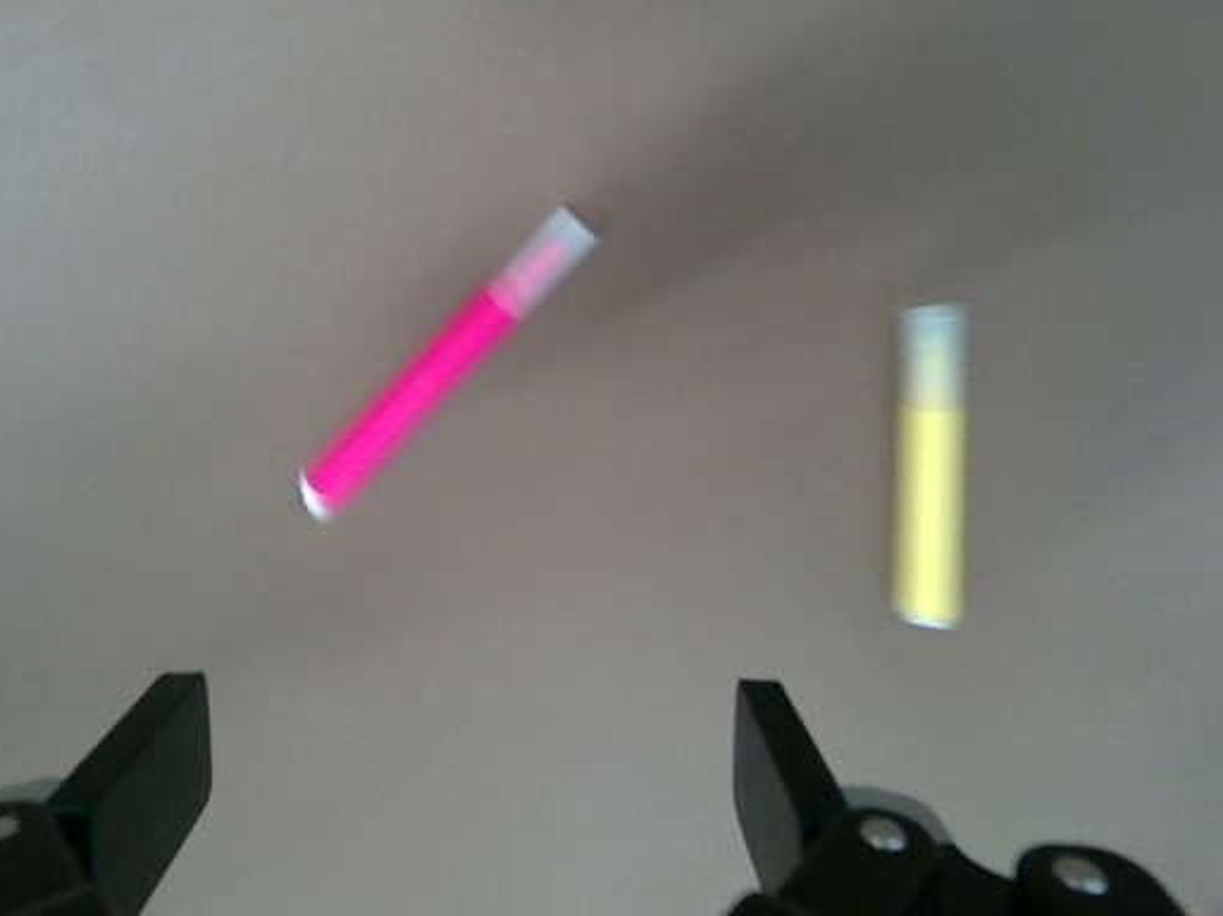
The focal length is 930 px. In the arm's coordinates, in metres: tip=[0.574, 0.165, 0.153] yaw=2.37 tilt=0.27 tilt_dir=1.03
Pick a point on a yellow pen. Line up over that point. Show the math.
Yellow pen: at (930, 411)
Spot straight below the gripper: (474, 370)
Error right in the picture ≈ 0.162 m
Error up in the picture ≈ -0.022 m
Picture right, in the arm's axes = (cos(yaw), sin(yaw)) = (cos(2.37), sin(2.37)) = (-0.717, 0.697)
Picture up, in the arm's axes = (-sin(yaw), cos(yaw)) = (-0.697, -0.717)
Move = error right × picture right + error up × picture up = 0.162 × (-0.717, 0.697) + (-0.022) × (-0.697, -0.717) = (-0.101, 0.129) m
Goal = tip + move = (0.574, 0.165) + (-0.101, 0.129) = (0.473, 0.294) m
Distance to move = √((-0.101)² + 0.129²) = 0.164 m
Lined up before the move (within 0.02 m)? 0.164 ≥ 0.02, so no
